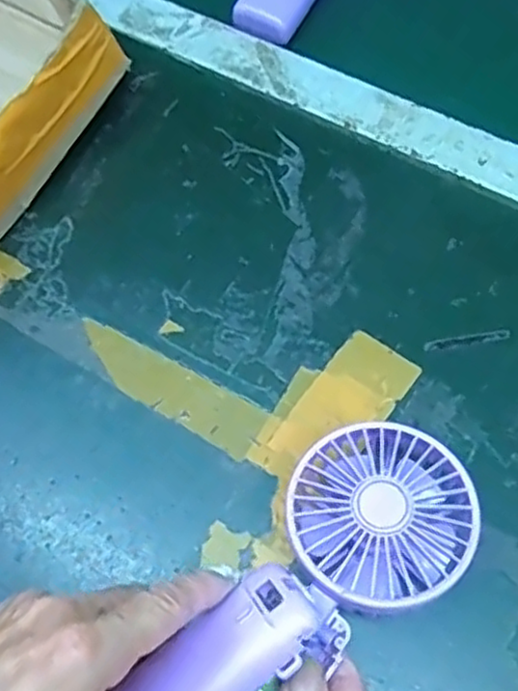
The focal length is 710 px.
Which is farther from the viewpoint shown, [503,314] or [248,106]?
[248,106]

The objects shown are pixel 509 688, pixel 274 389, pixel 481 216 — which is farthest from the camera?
pixel 481 216

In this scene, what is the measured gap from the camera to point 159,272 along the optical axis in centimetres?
43.2

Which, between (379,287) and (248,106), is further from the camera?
(248,106)

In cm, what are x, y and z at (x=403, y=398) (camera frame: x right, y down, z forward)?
(8.1, 2.9, 39.5)

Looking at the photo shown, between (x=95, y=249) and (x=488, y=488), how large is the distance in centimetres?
26.7

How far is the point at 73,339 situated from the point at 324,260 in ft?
0.515

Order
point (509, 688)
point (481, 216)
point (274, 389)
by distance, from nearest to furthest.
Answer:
point (509, 688) < point (274, 389) < point (481, 216)

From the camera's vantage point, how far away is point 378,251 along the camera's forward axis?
0.438 metres

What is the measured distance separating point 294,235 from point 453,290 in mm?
102

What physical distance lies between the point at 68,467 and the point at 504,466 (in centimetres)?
23.3

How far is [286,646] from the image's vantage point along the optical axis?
0.281 meters

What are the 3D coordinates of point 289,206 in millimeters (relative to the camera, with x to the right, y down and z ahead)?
(20, -88, 452)

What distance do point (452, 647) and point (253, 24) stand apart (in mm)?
420

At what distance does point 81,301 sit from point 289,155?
0.547ft

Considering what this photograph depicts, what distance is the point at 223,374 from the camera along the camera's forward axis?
403 mm

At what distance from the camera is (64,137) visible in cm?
44.3

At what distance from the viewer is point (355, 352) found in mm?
408

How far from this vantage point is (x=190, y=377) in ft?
1.317

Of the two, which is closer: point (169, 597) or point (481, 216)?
point (169, 597)

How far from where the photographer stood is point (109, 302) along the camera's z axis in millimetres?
423

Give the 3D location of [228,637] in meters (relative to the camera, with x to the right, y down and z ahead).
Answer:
(-0.012, 0.118, 0.287)

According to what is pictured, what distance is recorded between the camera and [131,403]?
0.395m
